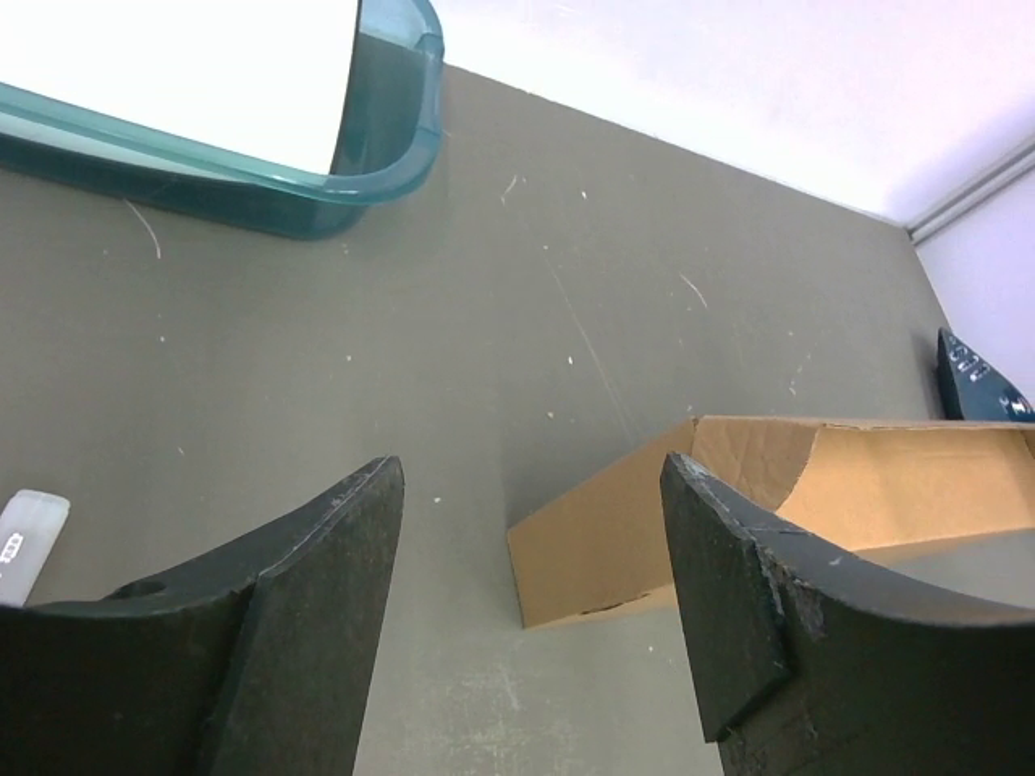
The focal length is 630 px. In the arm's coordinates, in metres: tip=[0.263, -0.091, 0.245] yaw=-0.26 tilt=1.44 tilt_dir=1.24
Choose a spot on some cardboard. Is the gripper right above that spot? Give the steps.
Cardboard: at (893, 492)
Where the gripper would land: (334, 633)
Error right in the image ≈ 0.214 m
Error up in the image ≈ 0.052 m
Image right, in the arm's axes = (cos(yaw), sin(yaw)) = (cos(-0.26), sin(-0.26)) = (0.966, -0.257)
Image up, in the arm's axes = (-sin(yaw), cos(yaw)) = (0.257, 0.966)
Move = error right × image right + error up × image up = 0.214 × (0.966, -0.257) + 0.052 × (0.257, 0.966) = (0.220, -0.005) m
New position = tip + move = (0.263, -0.091) + (0.220, -0.005) = (0.483, -0.096) m
Distance to move = √(0.220² + (-0.005)²) = 0.220 m
Lined up (within 0.02 m)? 0.220 ≥ 0.02, so no
